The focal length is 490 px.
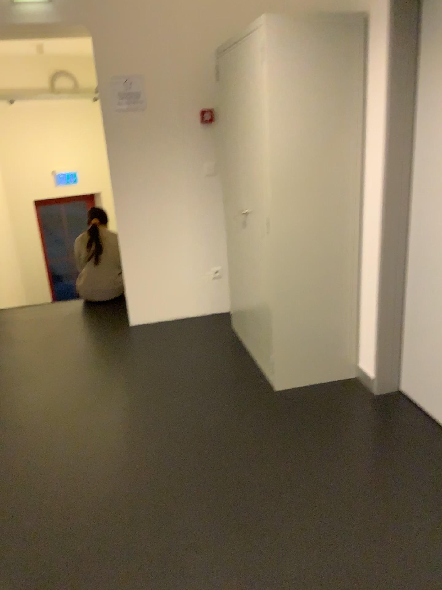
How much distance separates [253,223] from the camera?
106 inches

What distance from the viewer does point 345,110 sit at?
2.43 metres

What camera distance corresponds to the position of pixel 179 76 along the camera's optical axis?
135 inches

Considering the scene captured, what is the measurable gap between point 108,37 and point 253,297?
2.01 metres

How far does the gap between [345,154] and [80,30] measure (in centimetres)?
200

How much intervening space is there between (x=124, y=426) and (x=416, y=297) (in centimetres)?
160

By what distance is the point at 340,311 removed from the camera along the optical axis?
2768 millimetres

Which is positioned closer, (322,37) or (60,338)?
(322,37)

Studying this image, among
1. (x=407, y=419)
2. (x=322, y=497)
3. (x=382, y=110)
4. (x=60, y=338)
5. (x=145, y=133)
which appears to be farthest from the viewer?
(x=60, y=338)

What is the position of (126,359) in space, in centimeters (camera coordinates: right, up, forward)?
(-63, -48, 332)

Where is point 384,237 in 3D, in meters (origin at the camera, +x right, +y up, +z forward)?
(0.81, 0.25, 2.42)

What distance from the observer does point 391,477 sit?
2.06 meters

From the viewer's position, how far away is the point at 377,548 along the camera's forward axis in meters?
1.73

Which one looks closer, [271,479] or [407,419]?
[271,479]

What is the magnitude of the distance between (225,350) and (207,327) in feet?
1.58

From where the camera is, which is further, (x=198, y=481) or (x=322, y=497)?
(x=198, y=481)

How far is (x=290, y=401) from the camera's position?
2691 millimetres

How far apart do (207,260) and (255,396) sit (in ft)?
4.70

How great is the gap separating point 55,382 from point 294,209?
1.80m

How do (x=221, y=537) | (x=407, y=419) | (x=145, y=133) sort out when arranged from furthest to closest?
(x=145, y=133) > (x=407, y=419) > (x=221, y=537)

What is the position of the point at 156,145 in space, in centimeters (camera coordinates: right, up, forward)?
(-46, 103, 354)

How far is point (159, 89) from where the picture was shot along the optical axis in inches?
135

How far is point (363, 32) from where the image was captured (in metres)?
2.33
